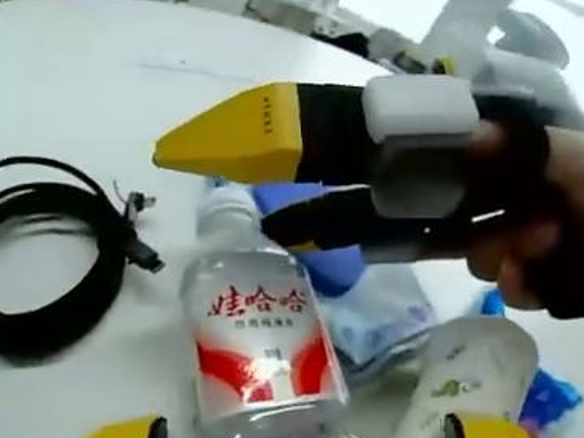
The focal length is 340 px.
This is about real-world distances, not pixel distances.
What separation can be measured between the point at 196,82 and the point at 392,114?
0.350 metres

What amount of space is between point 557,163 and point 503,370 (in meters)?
0.093

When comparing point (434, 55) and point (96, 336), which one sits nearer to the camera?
point (96, 336)

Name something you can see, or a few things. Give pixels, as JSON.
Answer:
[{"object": "clear water bottle", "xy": [264, 410]}, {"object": "coiled cable", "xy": [31, 258]}]

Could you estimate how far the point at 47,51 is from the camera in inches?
12.65

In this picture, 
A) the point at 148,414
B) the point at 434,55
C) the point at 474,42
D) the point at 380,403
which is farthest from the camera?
the point at 434,55

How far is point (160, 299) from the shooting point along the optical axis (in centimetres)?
15.4

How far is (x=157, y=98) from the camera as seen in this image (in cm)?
30.5

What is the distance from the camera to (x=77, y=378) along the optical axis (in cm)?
10.9

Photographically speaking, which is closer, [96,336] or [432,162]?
[432,162]

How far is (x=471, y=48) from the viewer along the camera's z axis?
91.65 inches

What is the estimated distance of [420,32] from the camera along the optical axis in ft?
9.139

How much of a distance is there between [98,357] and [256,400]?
0.082 meters

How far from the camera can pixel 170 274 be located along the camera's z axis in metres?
0.168

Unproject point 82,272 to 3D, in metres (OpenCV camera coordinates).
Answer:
(-0.105, 0.023, 0.145)

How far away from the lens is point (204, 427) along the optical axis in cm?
8.6

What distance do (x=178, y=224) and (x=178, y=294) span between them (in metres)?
0.050

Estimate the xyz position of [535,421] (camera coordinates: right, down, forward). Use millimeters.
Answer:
(189, 145, 175)
